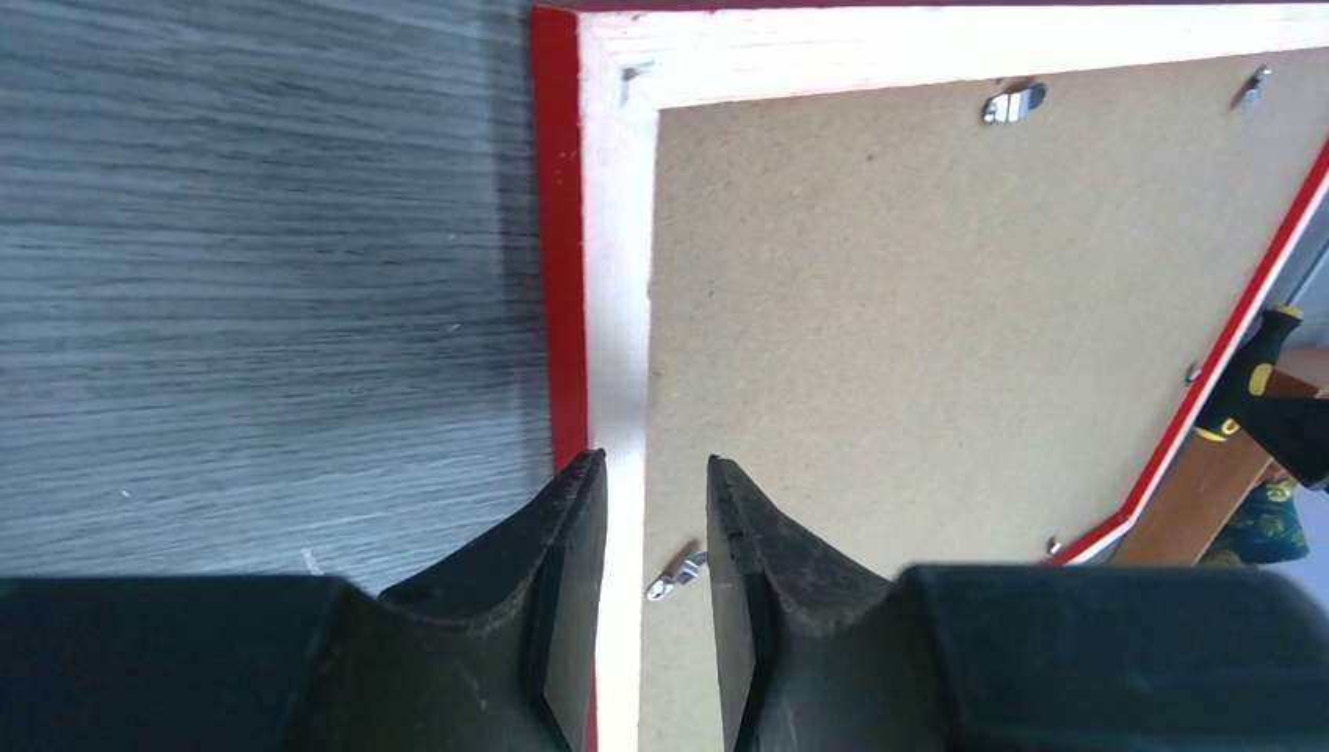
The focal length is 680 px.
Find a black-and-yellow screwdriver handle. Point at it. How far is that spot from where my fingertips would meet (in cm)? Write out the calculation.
Where the fingertips would meet: pixel (652, 461), depth: about 14.9 cm
Black-and-yellow screwdriver handle: pixel (1243, 379), depth: about 47.7 cm
Ahead = object depth - fingertip depth = 47.7 - 14.9 = 32.8 cm
Right of the fingertips: about 41.6 cm
Down from the fingertips: about -1.8 cm
Total distance = sqrt(ahead^2 + right^2 + down^2) = sqrt(32.8^2 + 41.6^2 + (-1.8)^2) = 53.0 cm
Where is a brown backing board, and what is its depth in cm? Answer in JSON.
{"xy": [948, 285], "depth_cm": 22.6}
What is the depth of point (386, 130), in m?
0.116
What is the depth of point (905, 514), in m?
0.294
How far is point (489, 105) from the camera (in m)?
0.123
